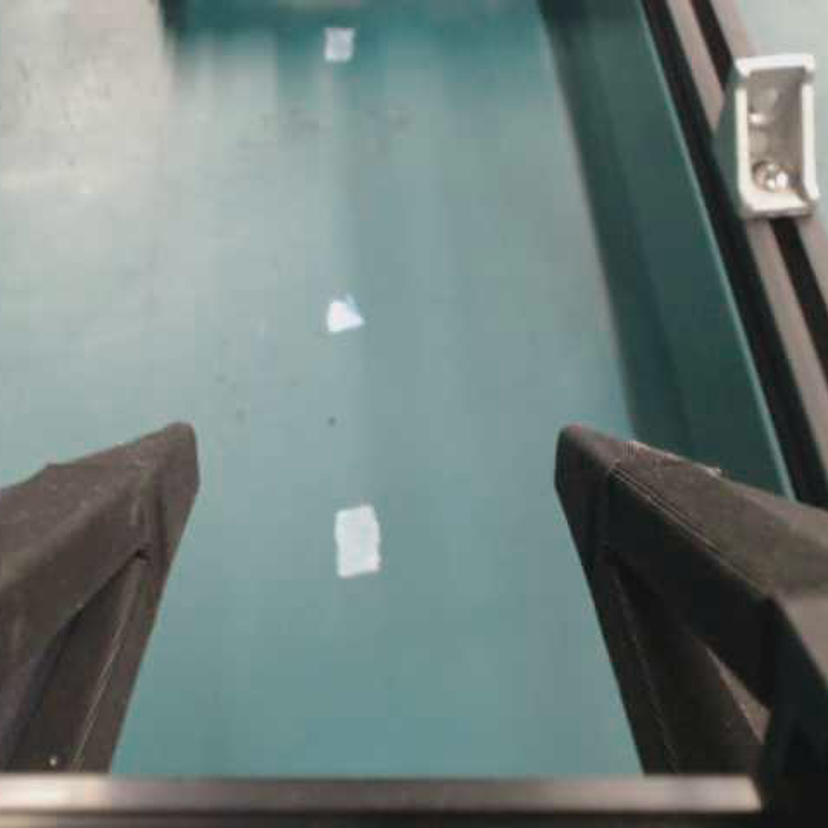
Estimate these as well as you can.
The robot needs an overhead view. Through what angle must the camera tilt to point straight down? 35 degrees
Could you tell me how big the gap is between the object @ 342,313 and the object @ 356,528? 56 mm
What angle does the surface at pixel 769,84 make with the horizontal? 80 degrees
